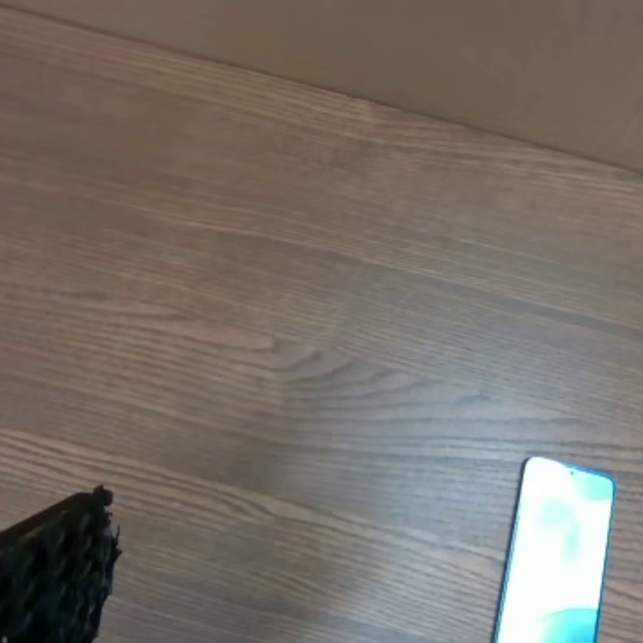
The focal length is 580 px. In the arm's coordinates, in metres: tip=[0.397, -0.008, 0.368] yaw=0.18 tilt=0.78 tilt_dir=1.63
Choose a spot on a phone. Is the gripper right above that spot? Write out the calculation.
Phone: at (561, 527)
Spot straight below the gripper: (332, 515)
Error right in the image ≈ 0.179 m
Error up in the image ≈ -0.008 m
Image right, in the arm's axes = (cos(yaw), sin(yaw)) = (cos(0.18), sin(0.18)) = (0.984, 0.179)
Image up, in the arm's axes = (-sin(yaw), cos(yaw)) = (-0.179, 0.984)
Move = error right × image right + error up × image up = 0.179 × (0.984, 0.179) + (-0.008) × (-0.179, 0.984) = (0.178, 0.024) m
Goal = tip + move = (0.397, -0.008) + (0.178, 0.024) = (0.575, 0.016) m
Distance to move = √(0.178² + 0.024²) = 0.180 m
Lined up (within 0.02 m)? 0.180 ≥ 0.02, so no
